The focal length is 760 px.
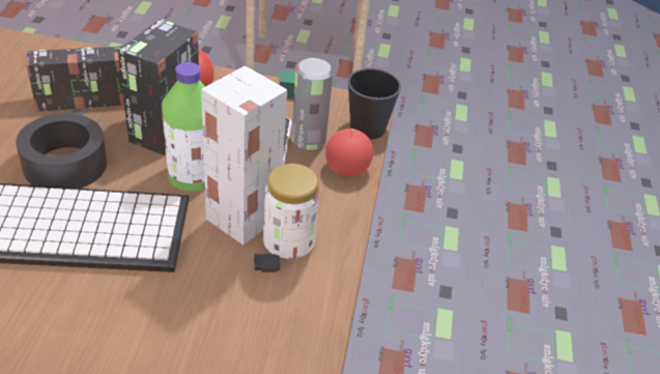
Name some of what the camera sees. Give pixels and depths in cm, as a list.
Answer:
- can (311, 104): 108.5 cm
- keyboard (53, 226): 96.8 cm
- box (241, 149): 88.8 cm
- jar (290, 210): 91.8 cm

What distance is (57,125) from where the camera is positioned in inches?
42.42

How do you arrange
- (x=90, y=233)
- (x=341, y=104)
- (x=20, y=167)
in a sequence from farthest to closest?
(x=341, y=104), (x=20, y=167), (x=90, y=233)

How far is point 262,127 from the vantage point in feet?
2.933

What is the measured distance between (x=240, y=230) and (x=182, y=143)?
0.457ft

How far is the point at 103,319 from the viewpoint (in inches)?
35.03

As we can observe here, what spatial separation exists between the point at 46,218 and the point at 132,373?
0.846 ft

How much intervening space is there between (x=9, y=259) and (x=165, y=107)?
26.3 cm

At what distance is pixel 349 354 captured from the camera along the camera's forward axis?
1971 millimetres

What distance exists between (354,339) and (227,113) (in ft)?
4.103

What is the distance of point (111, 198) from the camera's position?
1.014m

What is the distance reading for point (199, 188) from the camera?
41.74 inches

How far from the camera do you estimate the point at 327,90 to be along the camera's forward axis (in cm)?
108.1

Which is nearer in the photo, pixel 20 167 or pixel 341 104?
pixel 20 167

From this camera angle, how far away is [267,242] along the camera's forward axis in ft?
3.201

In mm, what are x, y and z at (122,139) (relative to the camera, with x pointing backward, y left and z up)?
(-1130, 303, 70)

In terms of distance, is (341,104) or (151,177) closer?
(151,177)

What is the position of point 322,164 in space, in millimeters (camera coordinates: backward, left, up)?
(-1127, 11, 34)
